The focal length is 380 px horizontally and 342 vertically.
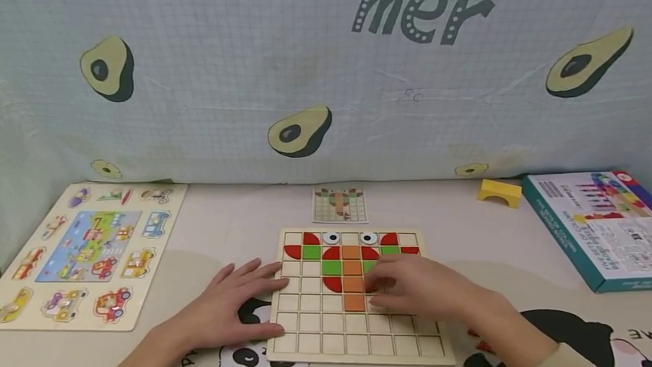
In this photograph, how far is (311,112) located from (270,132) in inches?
2.76

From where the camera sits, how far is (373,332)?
481 millimetres

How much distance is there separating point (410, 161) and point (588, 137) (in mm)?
263

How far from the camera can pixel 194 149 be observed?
0.576 meters

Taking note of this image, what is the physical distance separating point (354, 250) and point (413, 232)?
10.0 centimetres

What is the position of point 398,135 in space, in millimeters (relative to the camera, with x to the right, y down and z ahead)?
(105, -77, 571)

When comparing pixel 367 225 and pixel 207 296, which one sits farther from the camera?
pixel 367 225

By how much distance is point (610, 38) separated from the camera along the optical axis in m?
0.495

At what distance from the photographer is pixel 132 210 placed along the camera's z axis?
0.620m

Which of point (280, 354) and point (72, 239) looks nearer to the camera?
point (280, 354)

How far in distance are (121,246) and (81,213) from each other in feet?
0.371

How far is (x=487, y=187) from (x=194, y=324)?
1.651 ft

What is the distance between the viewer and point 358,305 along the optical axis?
19.90 inches

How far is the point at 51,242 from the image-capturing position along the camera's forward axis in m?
0.564

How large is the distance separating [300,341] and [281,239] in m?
0.172

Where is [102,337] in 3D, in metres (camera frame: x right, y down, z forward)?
(-0.279, 0.214, 0.460)

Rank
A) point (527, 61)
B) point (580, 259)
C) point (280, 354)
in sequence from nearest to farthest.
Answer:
point (280, 354)
point (527, 61)
point (580, 259)

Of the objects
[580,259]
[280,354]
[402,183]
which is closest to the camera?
[280,354]

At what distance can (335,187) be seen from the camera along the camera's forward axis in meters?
0.680

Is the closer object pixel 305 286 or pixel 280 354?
pixel 280 354

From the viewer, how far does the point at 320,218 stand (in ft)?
2.057

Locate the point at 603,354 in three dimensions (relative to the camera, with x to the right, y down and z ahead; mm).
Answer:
(321, 220, 468)

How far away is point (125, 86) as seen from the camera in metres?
0.499
